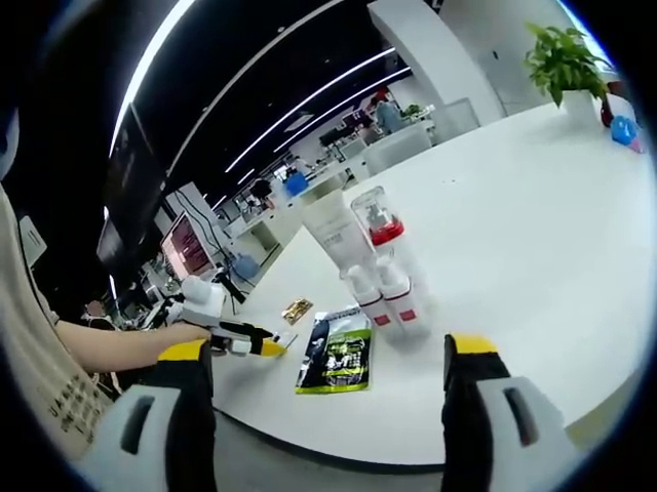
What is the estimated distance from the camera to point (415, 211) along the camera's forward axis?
49.3cm

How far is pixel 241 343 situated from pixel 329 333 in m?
0.138

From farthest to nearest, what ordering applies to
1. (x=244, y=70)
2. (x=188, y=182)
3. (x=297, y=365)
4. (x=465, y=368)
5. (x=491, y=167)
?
(x=188, y=182) > (x=244, y=70) > (x=491, y=167) > (x=297, y=365) > (x=465, y=368)

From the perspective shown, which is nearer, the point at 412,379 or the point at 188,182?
the point at 412,379

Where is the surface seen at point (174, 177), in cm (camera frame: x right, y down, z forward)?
(-309.3, -138.3, 343.9)

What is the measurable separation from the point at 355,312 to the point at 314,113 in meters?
5.553

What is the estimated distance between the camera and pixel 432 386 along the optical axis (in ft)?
0.526

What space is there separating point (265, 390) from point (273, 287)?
0.380 m

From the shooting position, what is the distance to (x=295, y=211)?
2.828 metres

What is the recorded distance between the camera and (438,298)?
25.2 centimetres

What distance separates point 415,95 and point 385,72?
935 mm

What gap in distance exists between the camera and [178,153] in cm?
281.4

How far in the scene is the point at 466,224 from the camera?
32.8 cm

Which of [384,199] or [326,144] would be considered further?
[326,144]

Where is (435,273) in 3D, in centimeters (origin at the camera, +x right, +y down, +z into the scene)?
(16.4, 4.1, 29.2)

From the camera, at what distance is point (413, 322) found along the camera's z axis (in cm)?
20.4

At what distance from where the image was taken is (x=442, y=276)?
0.912 ft

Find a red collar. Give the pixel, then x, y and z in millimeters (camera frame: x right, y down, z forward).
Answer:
(387, 235), at (62, -11, 212)
